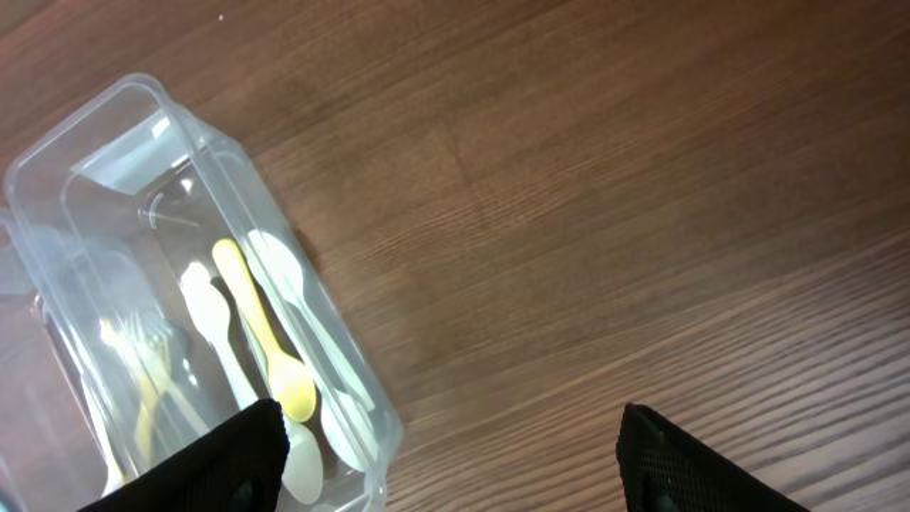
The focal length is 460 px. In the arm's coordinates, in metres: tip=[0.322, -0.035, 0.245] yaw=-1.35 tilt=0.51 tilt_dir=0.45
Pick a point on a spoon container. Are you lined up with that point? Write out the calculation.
Spoon container: at (86, 157)
Spot straight below the gripper: (494, 323)
Offset right in the picture ≈ -0.288 m
Offset up in the picture ≈ 0.118 m
Picture right, in the arm's axes = (cos(yaw), sin(yaw)) = (cos(-1.35), sin(-1.35)) = (0.219, -0.976)
Picture up, in the arm's axes = (-sin(yaw), cos(yaw)) = (0.976, 0.219)
Move = offset right · picture right + offset up · picture up = -0.288 · (0.219, -0.976) + 0.118 · (0.976, 0.219) = (0.052, 0.307) m
New position = tip + move = (0.322, -0.035) + (0.052, 0.307) = (0.374, 0.272) m
Distance to move = √(0.052² + 0.307²) = 0.311 m
Lined up (within 0.02 m)? 0.311 ≥ 0.02, so no
